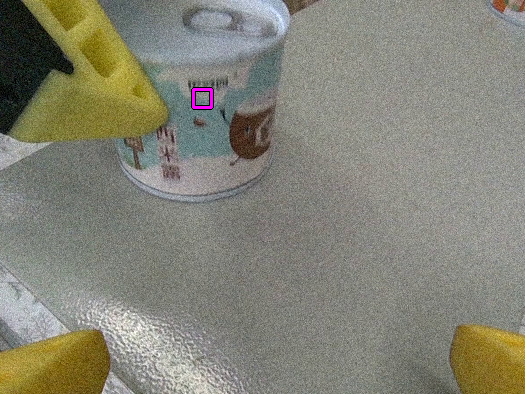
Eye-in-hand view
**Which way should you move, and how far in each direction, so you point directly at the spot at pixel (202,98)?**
2.4 cm to the left and 5.8 cm up

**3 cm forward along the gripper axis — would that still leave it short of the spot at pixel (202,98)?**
Yes

